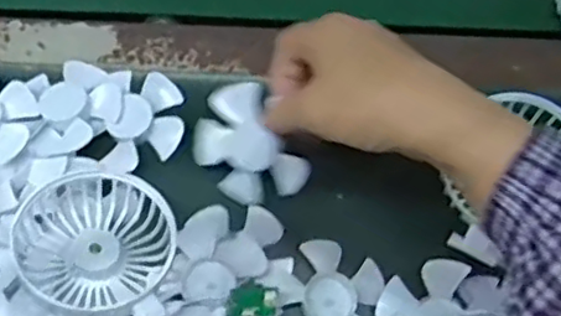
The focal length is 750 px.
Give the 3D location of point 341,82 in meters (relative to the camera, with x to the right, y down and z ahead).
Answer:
(0.030, -0.037, 0.367)

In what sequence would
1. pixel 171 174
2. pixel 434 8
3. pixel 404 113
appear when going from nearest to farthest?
pixel 404 113 < pixel 171 174 < pixel 434 8

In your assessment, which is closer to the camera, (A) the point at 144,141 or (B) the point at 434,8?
(A) the point at 144,141

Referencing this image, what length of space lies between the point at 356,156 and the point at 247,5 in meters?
0.159

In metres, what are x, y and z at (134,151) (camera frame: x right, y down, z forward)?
(-0.094, -0.004, 0.485)

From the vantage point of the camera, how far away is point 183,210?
46.9 centimetres

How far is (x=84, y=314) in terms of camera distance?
41.6 cm

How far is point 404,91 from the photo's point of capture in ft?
1.167

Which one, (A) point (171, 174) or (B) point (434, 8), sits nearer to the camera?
(A) point (171, 174)

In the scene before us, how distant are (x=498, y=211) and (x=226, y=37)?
25.8 centimetres

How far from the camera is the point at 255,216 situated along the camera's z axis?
46.9cm

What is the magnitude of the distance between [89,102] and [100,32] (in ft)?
0.209

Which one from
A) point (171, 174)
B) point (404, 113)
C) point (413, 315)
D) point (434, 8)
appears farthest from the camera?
point (434, 8)

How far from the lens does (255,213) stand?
47.0 centimetres

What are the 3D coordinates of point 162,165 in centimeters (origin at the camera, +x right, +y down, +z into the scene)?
(-7.6, 0.5, 48.4)

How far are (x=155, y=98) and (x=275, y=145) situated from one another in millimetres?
99

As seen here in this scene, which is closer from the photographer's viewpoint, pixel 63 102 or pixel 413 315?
pixel 413 315

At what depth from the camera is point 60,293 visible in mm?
427

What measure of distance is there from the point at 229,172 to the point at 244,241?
4.3 centimetres

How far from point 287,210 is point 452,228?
0.104m

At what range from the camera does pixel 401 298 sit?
43.6 centimetres

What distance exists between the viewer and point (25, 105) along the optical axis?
0.483 metres

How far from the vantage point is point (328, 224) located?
474 mm
